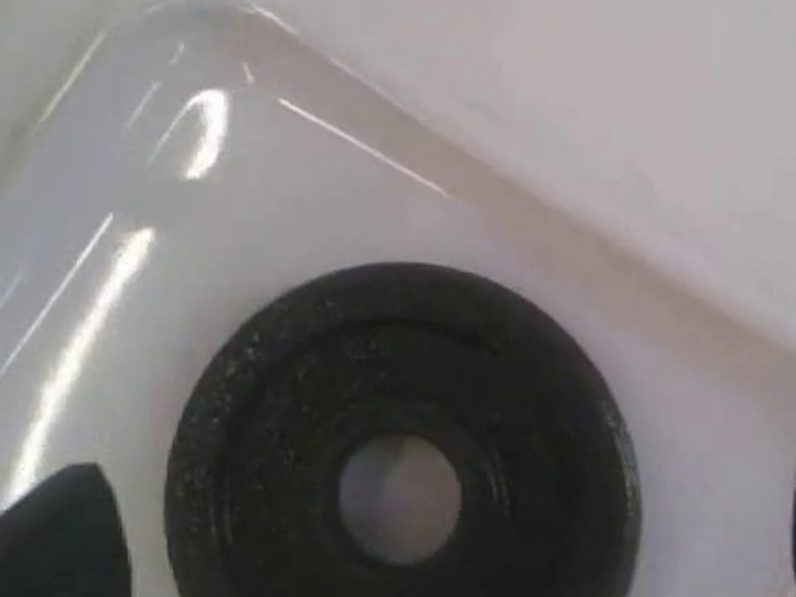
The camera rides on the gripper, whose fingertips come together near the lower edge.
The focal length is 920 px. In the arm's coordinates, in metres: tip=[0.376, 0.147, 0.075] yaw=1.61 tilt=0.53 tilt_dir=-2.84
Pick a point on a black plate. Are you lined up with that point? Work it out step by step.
Black plate: at (535, 551)
Where the gripper would land: (476, 533)
Gap right in the image ~ 0.011 m
Gap up in the image ~ -0.003 m
Image right, in the arm's axes = (cos(yaw), sin(yaw)) = (cos(1.61), sin(1.61)) = (-0.039, 0.999)
Image up, in the arm's axes = (-sin(yaw), cos(yaw)) = (-0.999, -0.039)
Move = gap right * image right + gap up * image up = 0.011 * (-0.039, 0.999) + (-0.003) * (-0.999, -0.039) = (0.003, 0.011) m
New position = tip + move = (0.376, 0.147) + (0.003, 0.011) = (0.379, 0.158) m
Distance to move = sqrt(0.003**2 + 0.011**2) = 0.011 m
Lined up (within 0.02 m)? 0.011 < 0.02, so yes
